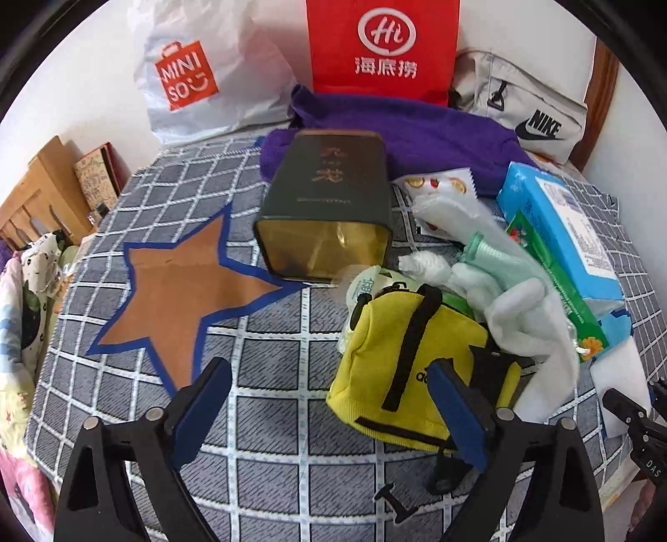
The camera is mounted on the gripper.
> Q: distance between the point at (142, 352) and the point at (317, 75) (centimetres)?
42.8 cm
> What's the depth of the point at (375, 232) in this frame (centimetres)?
13.5 cm
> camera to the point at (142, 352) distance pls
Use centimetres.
15.3 cm
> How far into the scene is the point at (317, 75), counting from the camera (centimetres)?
29.8 cm
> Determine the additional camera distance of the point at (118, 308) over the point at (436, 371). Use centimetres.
7.4 cm
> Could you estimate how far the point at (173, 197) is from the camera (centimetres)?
24.8 cm
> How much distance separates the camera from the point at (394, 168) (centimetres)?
22.0 cm
